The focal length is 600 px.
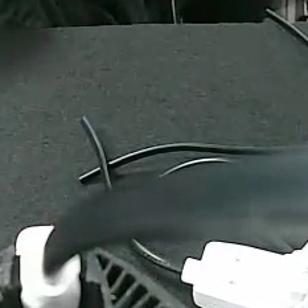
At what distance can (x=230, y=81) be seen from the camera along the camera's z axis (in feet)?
1.228

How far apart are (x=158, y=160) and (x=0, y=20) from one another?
18.2 cm

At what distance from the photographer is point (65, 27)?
1.525 ft

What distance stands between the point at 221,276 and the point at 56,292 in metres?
0.152

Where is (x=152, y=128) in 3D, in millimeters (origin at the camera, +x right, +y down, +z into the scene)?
(-1, -15, 353)

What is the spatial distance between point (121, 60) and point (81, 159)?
3.66 inches

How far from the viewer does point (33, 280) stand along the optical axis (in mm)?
115

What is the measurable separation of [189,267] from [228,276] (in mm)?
19

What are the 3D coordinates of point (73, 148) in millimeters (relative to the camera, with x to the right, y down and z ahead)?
(-47, -3, 350)

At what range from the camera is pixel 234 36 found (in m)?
0.406

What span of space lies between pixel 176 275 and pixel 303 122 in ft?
0.391

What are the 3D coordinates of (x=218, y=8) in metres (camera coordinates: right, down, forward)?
(0.087, -0.197, 0.844)

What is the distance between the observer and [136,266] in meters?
0.284

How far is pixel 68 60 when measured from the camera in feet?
1.358

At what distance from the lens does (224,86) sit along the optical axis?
1.221 ft

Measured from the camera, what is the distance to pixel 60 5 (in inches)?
18.46

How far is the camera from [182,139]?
0.343m
